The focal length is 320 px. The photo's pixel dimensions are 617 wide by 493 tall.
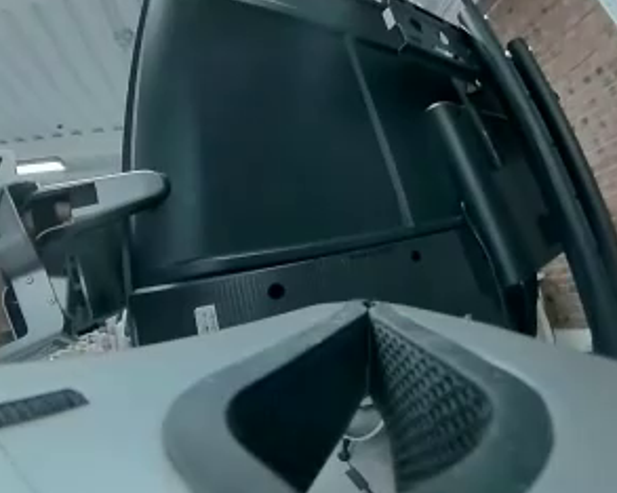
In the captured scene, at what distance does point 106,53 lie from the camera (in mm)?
1998

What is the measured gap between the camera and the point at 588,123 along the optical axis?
1097mm

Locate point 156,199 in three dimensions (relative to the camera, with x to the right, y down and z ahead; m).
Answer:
(-0.116, -0.032, 0.238)

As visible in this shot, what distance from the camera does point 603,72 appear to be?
3.017 ft

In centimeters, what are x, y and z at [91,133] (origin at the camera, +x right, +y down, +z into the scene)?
(-241.2, -106.9, 308.6)

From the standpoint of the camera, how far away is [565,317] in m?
1.577

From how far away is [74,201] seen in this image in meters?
0.208

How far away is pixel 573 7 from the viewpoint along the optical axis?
2.965ft

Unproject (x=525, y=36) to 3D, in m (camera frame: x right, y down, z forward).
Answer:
(1.206, -1.118, 1.245)

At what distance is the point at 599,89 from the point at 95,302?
1.824 meters

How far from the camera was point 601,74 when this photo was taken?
932 mm

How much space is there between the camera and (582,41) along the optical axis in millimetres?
947

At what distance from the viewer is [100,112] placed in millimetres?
2761
